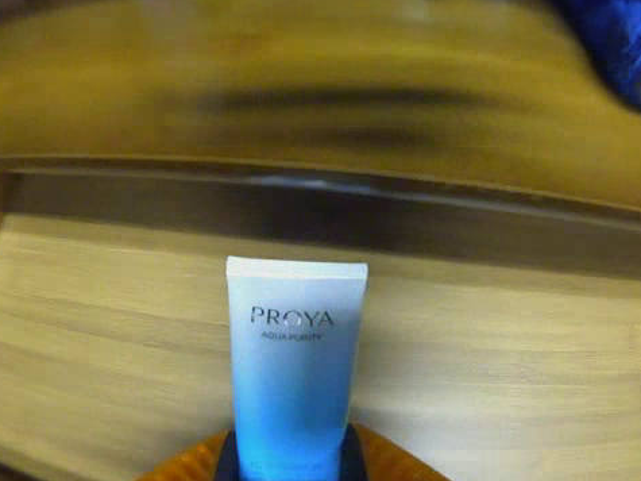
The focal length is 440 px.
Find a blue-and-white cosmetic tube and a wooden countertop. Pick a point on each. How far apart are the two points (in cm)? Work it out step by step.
Blue-and-white cosmetic tube: at (294, 395), depth ≈ 11.8 cm
Wooden countertop: at (285, 81), depth ≈ 13.8 cm
Difference in the image plane ≈ 11.2 cm
Depth difference = 13.8 - 11.8 = 2.0 cm
Straight-line distance = √(difference in the image plane² + depth difference²) = √(11.2² + 2.0²) = 11.4 cm
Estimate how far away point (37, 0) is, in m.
0.20
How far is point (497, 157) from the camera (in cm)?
11.9
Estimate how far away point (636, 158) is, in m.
0.12
